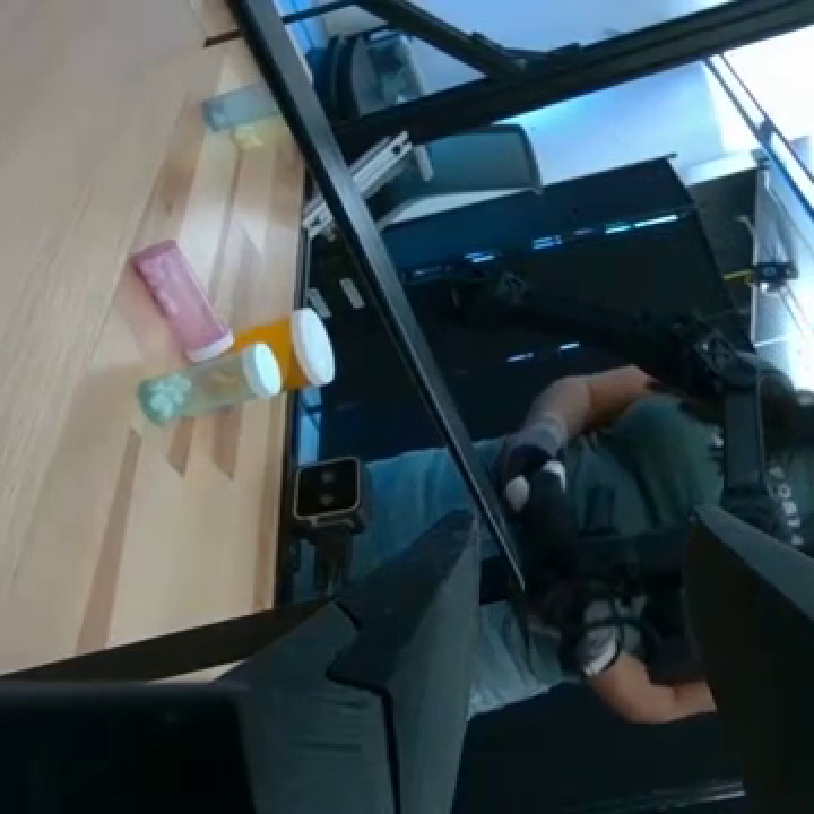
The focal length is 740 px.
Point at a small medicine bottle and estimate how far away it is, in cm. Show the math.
Position in the image: (231, 380)
Opposite edges: (144, 410), (277, 365)
Size in pixels = sqrt((277 - 144)^2 + (410 - 365)^2) = 140 px
Actual size ≈ 6.9 cm
Depth = focal length * actual size / size in pixels = 740 * 6.9 / 140 = 36.5 cm
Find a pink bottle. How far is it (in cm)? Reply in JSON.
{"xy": [202, 335], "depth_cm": 40.8}
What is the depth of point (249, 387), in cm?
36.2
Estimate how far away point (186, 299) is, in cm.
40.3
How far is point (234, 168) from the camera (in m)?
0.559
